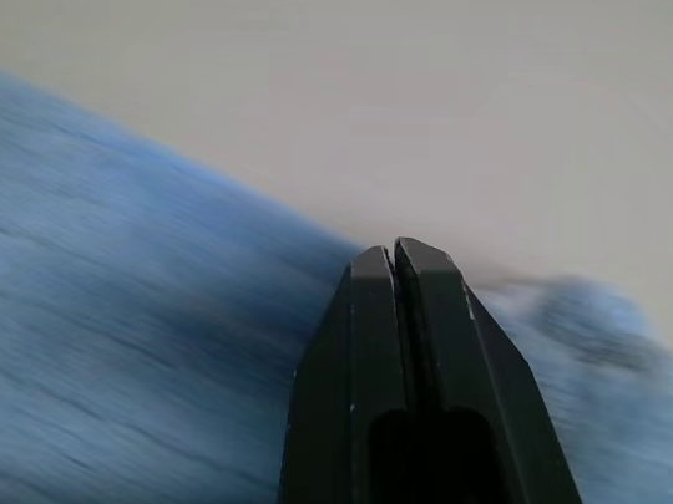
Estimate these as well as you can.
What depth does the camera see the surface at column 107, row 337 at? 9.3 centimetres
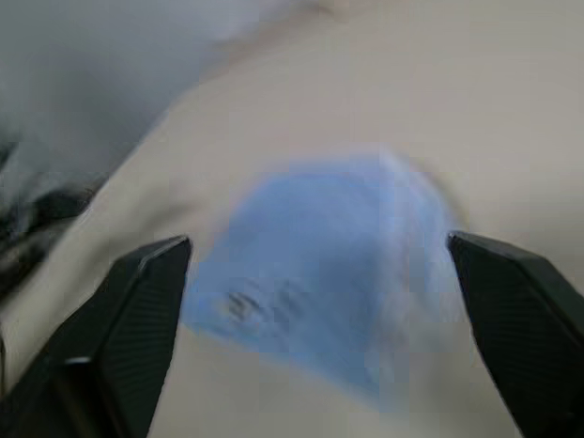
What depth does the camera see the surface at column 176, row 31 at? 87.5 centimetres
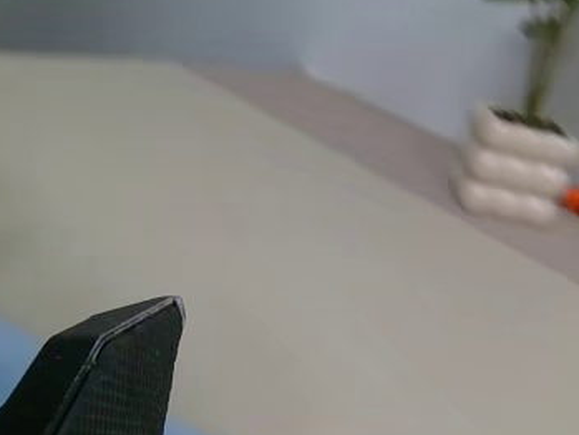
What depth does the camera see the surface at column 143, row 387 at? 8.8 centimetres
